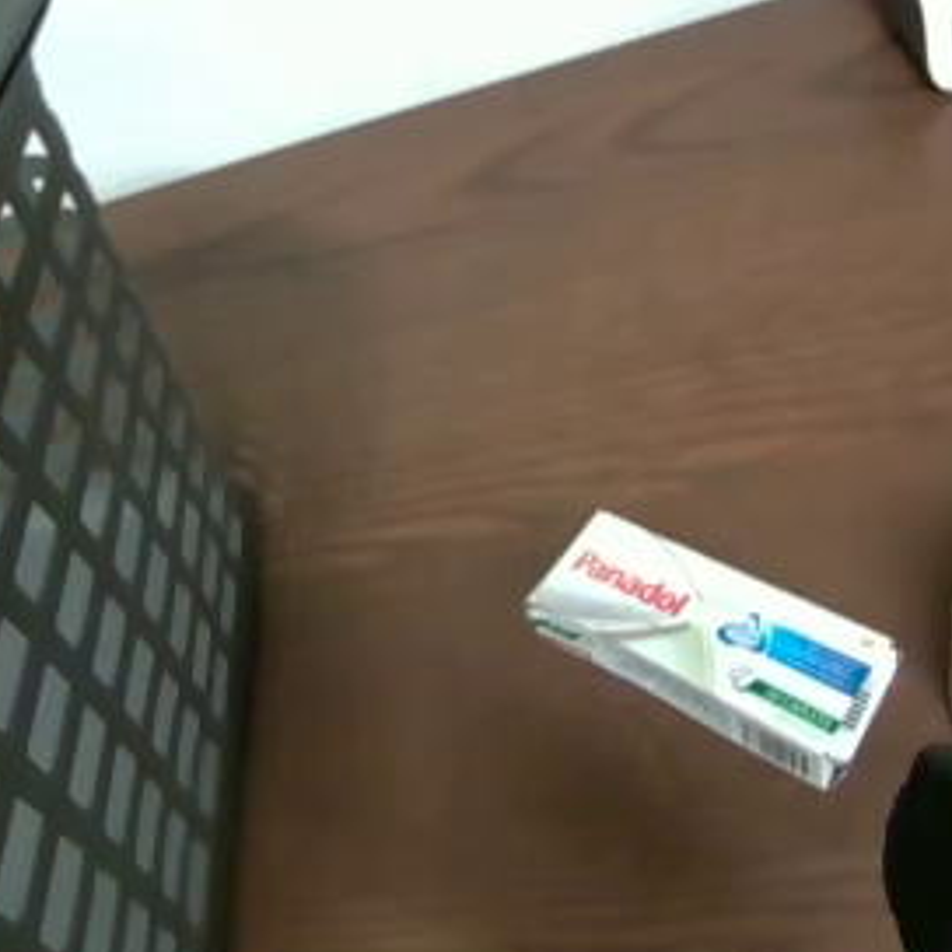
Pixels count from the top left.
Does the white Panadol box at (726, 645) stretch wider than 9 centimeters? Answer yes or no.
no
